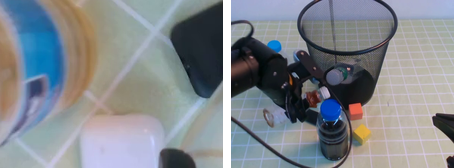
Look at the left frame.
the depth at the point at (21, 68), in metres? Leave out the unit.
0.140
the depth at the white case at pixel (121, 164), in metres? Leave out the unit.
0.226
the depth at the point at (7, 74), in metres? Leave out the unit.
0.133
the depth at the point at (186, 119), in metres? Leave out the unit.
0.233
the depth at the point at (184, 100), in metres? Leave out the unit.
0.232
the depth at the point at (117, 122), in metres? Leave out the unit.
0.225
